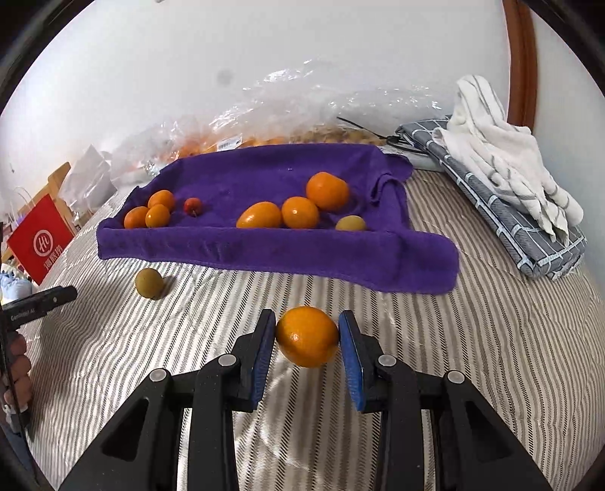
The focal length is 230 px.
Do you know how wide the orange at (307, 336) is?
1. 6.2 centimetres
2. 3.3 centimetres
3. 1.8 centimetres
2. 3.3 centimetres
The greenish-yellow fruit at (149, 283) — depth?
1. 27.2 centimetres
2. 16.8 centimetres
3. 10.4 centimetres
2. 16.8 centimetres
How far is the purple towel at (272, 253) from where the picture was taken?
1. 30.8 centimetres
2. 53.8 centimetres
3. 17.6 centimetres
3. 17.6 centimetres
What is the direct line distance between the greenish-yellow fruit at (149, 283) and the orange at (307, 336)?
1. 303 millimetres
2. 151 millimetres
2. 151 millimetres
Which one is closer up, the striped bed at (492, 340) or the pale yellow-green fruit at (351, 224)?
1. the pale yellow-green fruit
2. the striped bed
2. the striped bed
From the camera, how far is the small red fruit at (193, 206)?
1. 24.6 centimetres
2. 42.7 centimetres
1. 24.6 centimetres
